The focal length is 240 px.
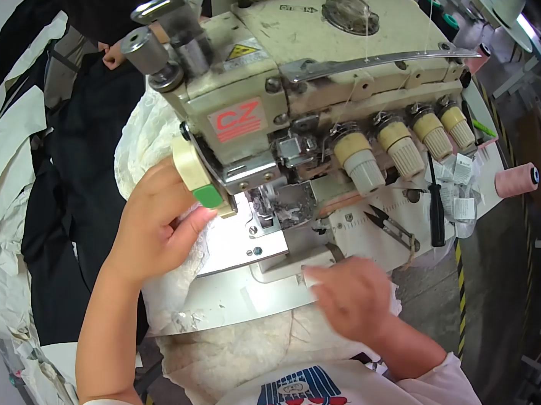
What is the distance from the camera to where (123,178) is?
0.223 metres

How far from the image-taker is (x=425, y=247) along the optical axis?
29.0 cm

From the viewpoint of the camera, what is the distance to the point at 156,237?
167 mm

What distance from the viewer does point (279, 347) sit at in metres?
0.332

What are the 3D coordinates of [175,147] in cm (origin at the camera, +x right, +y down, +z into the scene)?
(-5.0, -3.0, 11.5)

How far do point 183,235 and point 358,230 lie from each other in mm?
223

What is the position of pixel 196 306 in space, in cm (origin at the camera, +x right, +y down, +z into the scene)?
(-10.1, 15.0, 29.8)

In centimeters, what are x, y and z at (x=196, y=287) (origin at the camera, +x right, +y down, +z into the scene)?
(-10.1, 12.0, 30.2)

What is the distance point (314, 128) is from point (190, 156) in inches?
2.83

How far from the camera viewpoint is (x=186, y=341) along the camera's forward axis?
36.9cm

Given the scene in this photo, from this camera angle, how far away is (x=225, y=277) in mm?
303

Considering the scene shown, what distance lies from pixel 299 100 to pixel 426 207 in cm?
29.7

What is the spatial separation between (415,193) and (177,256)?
1.069 ft

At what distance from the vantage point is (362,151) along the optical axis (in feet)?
0.413

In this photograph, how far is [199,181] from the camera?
4.76 inches

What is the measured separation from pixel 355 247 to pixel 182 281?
0.722ft

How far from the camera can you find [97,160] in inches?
11.68
